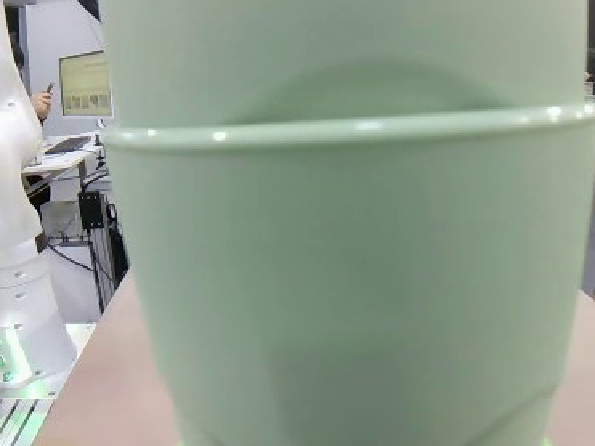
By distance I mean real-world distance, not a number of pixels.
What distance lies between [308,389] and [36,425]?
2.467 ft

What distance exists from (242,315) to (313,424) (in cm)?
1.7

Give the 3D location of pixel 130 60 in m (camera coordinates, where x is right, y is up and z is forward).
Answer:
(-0.020, 0.020, 0.067)

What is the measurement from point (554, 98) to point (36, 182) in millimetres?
2800

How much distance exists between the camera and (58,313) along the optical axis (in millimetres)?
840

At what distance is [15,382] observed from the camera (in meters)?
0.75

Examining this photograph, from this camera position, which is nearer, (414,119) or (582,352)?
(414,119)

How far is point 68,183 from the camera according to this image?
2615mm

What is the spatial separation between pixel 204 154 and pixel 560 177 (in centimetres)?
4.1

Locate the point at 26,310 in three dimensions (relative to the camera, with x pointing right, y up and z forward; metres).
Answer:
(-0.398, -0.125, 0.773)

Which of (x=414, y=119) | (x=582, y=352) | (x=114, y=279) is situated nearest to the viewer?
(x=414, y=119)

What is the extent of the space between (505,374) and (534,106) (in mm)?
34

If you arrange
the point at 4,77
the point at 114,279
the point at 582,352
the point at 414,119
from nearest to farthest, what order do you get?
the point at 414,119 < the point at 582,352 < the point at 4,77 < the point at 114,279

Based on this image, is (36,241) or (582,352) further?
(36,241)

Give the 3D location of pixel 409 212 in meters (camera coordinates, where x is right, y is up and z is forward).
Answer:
(0.012, 0.001, 0.059)

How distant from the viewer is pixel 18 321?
2.518ft

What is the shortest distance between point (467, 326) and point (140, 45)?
0.168ft

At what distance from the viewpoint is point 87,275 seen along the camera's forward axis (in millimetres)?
2519

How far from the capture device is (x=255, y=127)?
6.1 centimetres

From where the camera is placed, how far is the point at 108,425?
469 mm

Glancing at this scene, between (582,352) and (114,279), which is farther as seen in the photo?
(114,279)

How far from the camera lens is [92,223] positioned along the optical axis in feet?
8.07

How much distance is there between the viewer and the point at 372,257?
0.201 feet
